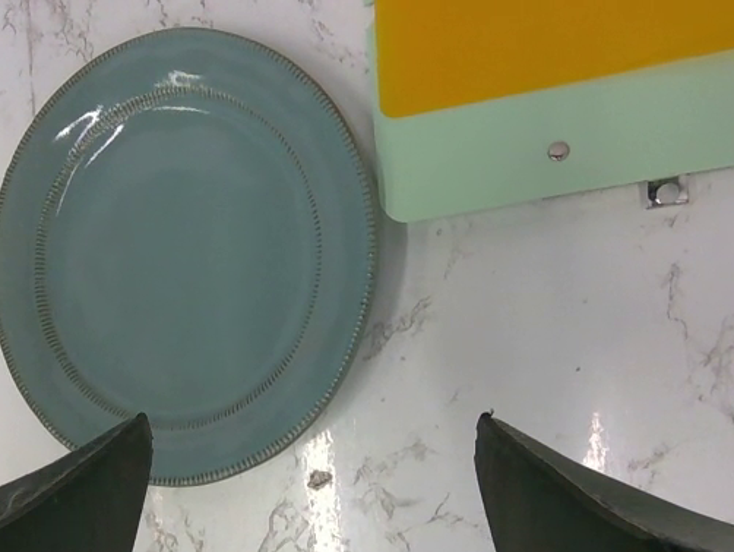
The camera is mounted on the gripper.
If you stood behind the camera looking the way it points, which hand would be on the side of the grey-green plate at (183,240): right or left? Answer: left
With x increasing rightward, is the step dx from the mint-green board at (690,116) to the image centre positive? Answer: no
